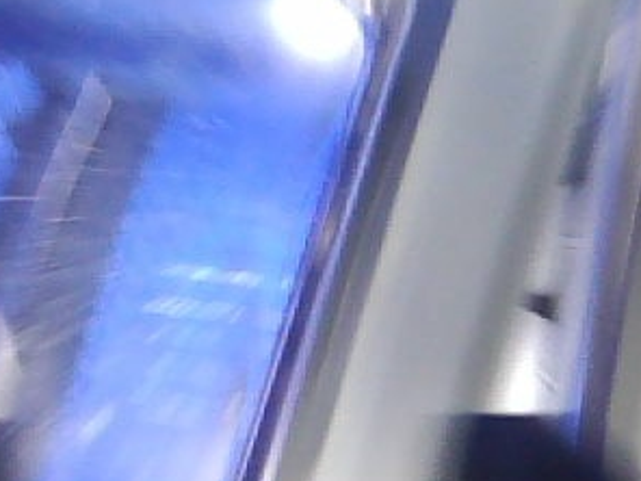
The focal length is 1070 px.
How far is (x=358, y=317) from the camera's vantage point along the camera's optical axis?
0.256 meters

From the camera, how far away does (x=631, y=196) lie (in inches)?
10.90

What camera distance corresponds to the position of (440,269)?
0.850ft

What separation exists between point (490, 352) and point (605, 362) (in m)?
0.035

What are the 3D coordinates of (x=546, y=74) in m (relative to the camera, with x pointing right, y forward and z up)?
(0.054, 0.265, 0.040)

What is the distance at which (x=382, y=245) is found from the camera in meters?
0.258

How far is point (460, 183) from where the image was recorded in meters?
0.271

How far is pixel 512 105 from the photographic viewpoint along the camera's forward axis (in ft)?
0.877

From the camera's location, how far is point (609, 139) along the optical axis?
278mm

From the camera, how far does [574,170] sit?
266 mm

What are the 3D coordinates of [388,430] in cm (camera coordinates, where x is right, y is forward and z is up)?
(1.6, 26.4, -4.6)

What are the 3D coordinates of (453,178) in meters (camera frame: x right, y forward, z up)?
(0.033, 0.272, 0.016)

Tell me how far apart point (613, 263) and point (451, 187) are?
0.141 ft

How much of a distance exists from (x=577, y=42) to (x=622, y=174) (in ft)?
0.118

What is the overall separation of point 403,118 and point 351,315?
0.051 metres

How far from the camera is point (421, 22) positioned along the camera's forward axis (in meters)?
0.274
